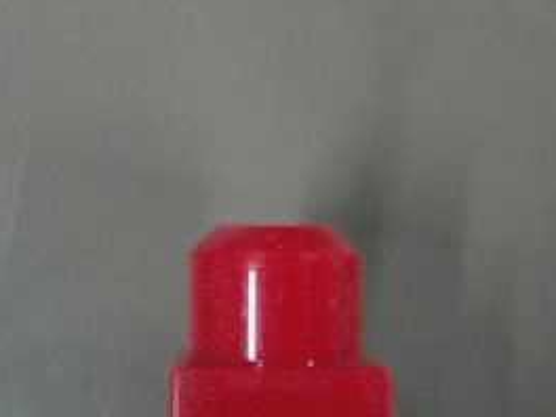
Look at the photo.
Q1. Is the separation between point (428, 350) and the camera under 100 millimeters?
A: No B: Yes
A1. A

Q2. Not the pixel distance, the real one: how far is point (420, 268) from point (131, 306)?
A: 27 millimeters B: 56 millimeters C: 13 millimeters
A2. B

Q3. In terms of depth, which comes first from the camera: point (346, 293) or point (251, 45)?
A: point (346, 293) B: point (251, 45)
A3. A

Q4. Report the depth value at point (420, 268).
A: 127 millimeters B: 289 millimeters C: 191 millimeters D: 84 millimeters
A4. C

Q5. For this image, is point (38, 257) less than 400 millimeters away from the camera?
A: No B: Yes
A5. B

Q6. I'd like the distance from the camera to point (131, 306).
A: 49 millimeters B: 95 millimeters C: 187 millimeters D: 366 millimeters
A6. C

